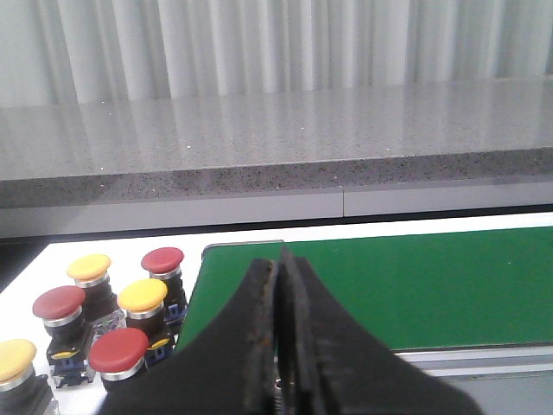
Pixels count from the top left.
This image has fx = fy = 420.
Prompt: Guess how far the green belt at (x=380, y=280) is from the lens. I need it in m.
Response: ~0.345 m

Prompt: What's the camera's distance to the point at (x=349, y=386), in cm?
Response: ~6.1 cm

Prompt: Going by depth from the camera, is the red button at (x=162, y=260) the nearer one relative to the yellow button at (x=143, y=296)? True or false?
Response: False

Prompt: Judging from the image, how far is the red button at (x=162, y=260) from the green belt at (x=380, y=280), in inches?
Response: ~7.6 in

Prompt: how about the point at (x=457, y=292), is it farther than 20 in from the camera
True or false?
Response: False

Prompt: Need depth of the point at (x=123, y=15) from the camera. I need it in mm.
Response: ~951 mm

